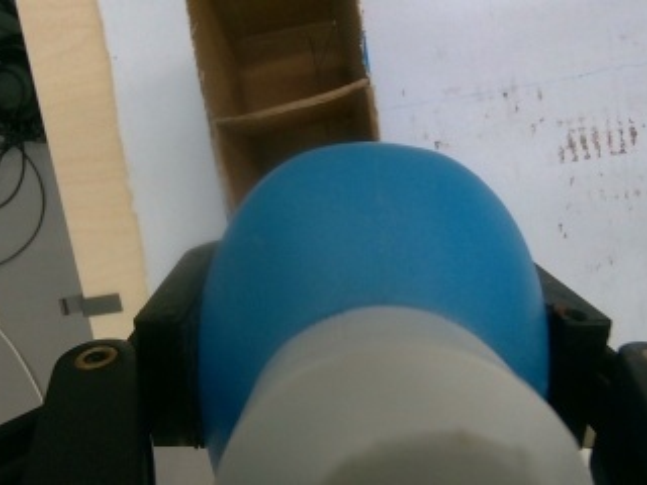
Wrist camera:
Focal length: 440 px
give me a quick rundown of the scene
A black gripper has its fingers on either side of a rounded blue object with a pale grey-white top. Behind it is an open cardboard box with compartments on a white, marked-up surface. Along the left there's a light wood edge, with dark cables and a grey area beyond it.
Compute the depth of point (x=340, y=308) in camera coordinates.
In camera coordinates, point (x=340, y=308) has a depth of 0.069 m.
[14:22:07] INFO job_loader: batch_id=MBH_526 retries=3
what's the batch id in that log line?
MBH_526
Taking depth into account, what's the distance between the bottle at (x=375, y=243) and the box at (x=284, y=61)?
Between the bottle at (x=375, y=243) and the box at (x=284, y=61), the distance is 0.377 m.
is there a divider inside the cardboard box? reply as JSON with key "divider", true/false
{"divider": true}
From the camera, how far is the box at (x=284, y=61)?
In this image, the depth of the box at (x=284, y=61) is roughly 0.408 m.
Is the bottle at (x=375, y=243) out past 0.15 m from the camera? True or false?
false
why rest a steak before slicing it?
Resting lets the juices settle so less runs out when you cut it.
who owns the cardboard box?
can't tell from a photo
